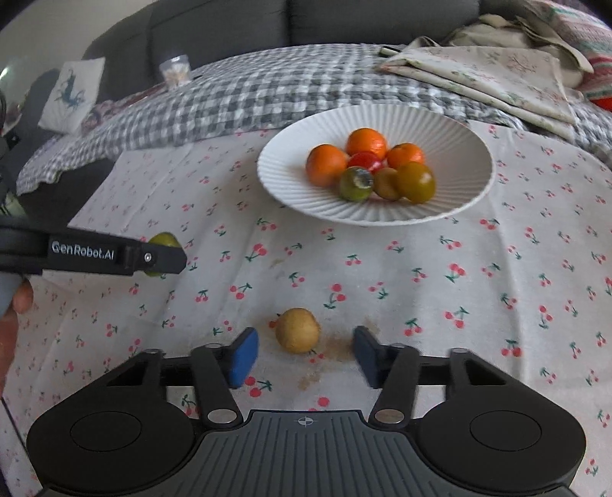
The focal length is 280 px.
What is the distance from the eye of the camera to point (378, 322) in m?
0.173

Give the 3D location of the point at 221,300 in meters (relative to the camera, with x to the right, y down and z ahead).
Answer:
(-0.064, 0.027, 0.206)

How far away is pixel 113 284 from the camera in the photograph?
0.244m

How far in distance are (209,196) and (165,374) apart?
26.0 centimetres

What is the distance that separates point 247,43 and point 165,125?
54.3 cm

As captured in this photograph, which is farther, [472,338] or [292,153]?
[292,153]

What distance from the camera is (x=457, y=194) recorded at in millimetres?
188

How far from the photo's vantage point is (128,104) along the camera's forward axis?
0.714 m

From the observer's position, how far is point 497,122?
0.261 metres

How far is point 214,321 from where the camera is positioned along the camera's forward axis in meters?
0.195

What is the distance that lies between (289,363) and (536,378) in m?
0.158

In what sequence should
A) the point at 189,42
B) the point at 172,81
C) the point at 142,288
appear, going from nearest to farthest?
1. the point at 142,288
2. the point at 172,81
3. the point at 189,42

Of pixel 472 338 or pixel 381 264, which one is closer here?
pixel 472 338

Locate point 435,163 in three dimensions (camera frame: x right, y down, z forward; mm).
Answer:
(123, -97, 243)

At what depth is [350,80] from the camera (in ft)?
1.127

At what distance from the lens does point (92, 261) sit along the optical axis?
0.093 meters

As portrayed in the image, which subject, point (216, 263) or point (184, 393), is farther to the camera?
point (216, 263)

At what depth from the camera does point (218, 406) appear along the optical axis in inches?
2.39

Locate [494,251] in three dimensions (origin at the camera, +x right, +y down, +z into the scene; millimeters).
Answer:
(146, -10, 188)

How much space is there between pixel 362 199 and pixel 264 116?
0.804 feet

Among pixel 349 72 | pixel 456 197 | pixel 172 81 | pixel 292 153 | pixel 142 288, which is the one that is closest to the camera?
pixel 456 197

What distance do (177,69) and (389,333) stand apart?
70.0 centimetres

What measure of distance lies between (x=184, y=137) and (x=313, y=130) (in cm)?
24.6
